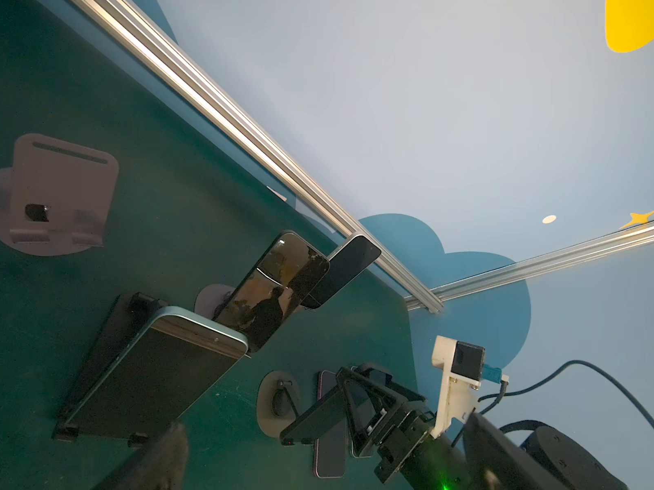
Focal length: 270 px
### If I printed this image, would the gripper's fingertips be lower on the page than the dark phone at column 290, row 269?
Yes.

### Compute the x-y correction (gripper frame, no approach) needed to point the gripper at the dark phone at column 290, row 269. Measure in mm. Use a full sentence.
It's 32 millimetres to the left and 39 millimetres down in the gripper's frame.

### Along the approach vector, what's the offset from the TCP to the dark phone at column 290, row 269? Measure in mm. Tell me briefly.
The dark phone at column 290, row 269 is 193 millimetres ahead.

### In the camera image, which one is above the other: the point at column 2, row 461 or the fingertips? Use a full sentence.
The fingertips appear above the point at column 2, row 461 in the camera image.

